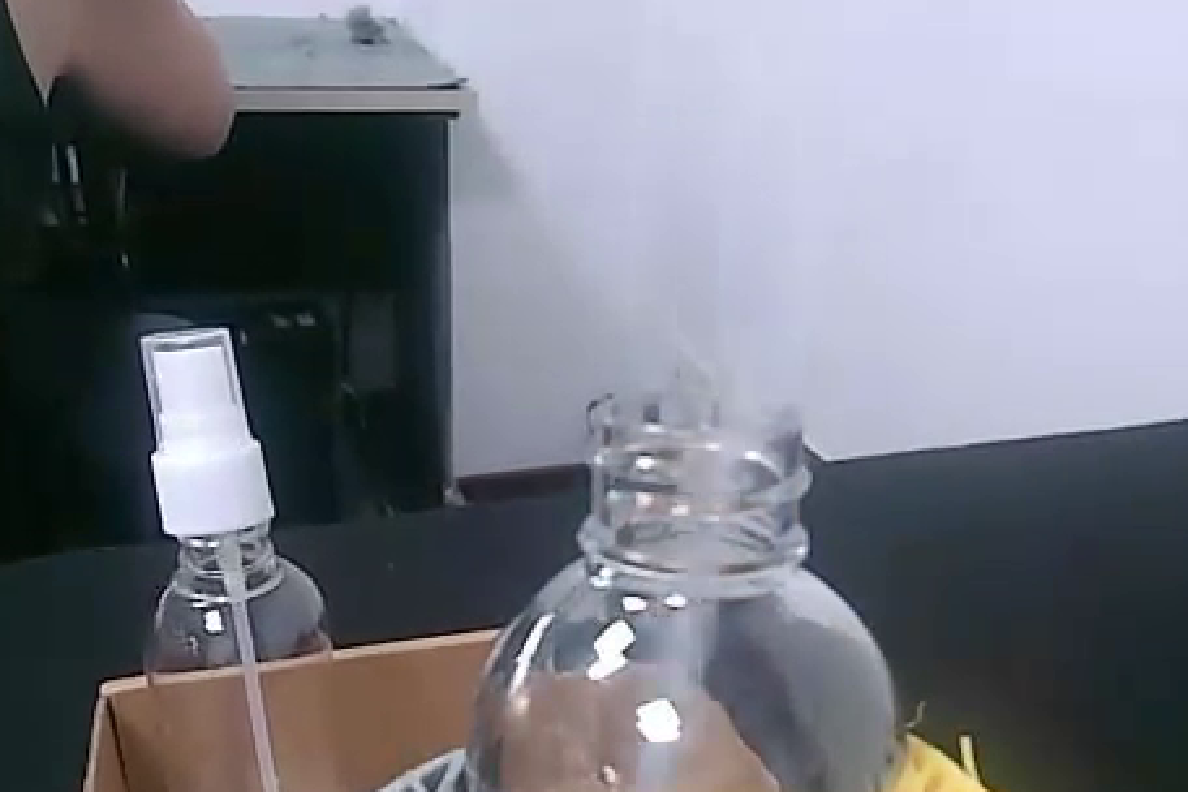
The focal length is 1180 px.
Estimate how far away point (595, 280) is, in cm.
175.3
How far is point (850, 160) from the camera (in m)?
1.167
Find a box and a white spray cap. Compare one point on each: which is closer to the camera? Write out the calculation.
Box: at (402, 694), depth ~ 32.0 cm
White spray cap: at (204, 465), depth ~ 23.6 cm
Depths: 23.6 < 32.0
Closer to the camera: white spray cap
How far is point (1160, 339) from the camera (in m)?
0.841
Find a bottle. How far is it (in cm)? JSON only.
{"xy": [686, 751], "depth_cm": 10.0}
